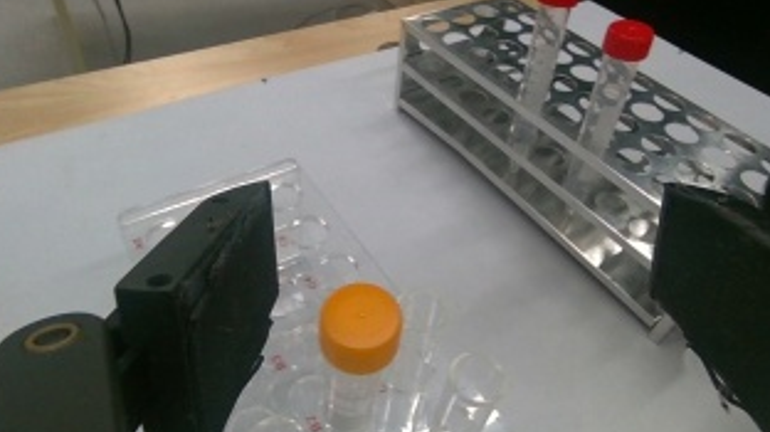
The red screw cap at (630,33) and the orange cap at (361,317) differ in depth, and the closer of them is the orange cap.
